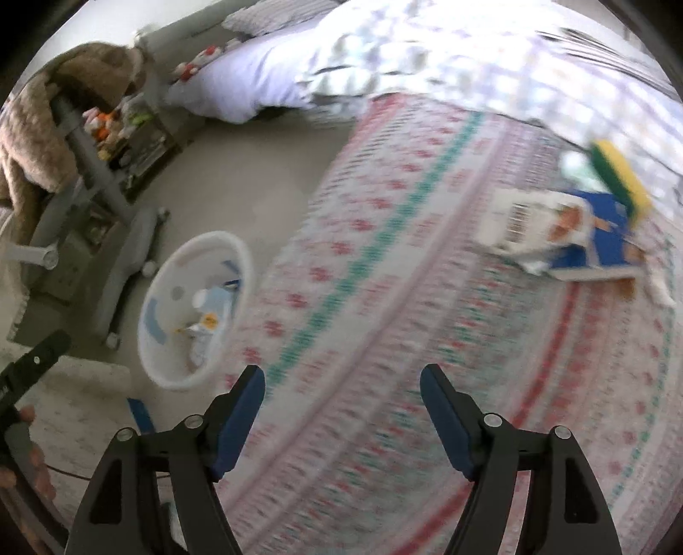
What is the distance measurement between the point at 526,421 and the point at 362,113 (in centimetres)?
55.3

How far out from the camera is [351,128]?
0.767 meters

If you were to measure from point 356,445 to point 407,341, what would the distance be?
7.9 centimetres

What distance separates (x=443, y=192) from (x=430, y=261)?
7.5 centimetres

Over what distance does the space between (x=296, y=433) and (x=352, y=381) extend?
55 millimetres

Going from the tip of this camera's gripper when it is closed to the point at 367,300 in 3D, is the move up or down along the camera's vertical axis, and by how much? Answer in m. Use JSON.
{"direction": "up", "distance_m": 0.037}

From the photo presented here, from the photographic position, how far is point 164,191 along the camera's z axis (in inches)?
39.46

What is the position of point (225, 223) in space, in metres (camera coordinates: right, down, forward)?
(-0.371, -0.243, 0.743)

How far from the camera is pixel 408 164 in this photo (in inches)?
9.25

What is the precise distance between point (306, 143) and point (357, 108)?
1.467ft

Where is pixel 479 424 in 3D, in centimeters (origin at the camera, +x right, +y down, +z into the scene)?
(4.3, 3.9, 6.9)

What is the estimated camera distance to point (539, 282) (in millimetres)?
163

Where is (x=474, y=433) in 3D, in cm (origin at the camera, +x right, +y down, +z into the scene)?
(4.0, 4.0, 6.5)

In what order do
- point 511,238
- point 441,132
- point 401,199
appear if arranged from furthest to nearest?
1. point 441,132
2. point 401,199
3. point 511,238

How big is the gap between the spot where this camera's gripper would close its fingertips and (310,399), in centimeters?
6.1

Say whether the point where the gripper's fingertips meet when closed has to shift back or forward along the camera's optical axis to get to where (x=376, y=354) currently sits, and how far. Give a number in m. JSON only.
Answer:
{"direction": "forward", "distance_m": 0.047}

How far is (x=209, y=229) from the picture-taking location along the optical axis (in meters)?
0.754

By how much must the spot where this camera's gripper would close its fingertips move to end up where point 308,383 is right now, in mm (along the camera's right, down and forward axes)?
(-26, 22, 50)

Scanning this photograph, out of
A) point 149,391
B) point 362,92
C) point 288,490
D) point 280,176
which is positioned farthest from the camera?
point 280,176

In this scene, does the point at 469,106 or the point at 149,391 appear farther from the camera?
the point at 149,391

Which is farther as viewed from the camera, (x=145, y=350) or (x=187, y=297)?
(x=187, y=297)

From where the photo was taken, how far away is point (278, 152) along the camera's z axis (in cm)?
82.7

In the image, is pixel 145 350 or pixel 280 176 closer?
pixel 145 350

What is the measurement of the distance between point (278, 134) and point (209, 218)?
0.446 m

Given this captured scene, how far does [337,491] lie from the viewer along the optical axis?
0.475ft

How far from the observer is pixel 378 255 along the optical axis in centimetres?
20.4

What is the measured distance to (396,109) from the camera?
10.87 inches
